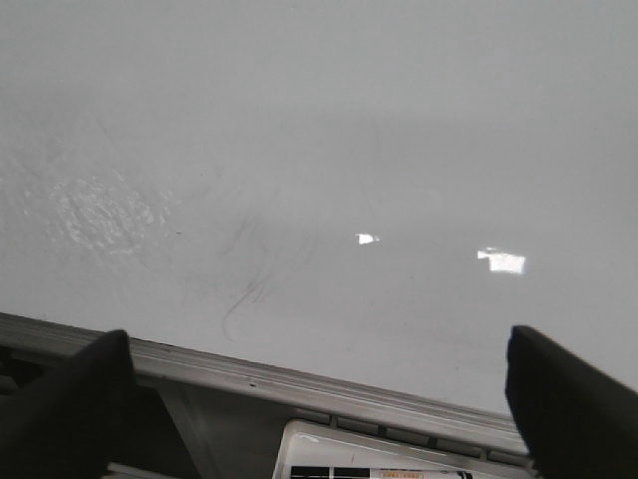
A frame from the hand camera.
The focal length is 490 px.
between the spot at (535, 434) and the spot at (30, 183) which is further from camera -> Looks like the spot at (30, 183).
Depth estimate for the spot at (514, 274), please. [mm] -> 256 millimetres.
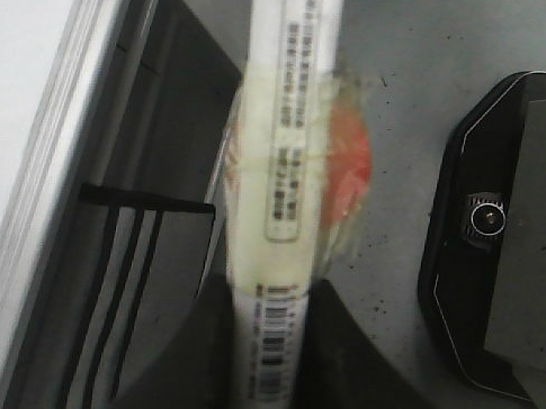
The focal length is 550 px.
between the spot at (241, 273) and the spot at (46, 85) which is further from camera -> Looks like the spot at (46, 85).
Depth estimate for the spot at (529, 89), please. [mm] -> 886 millimetres.
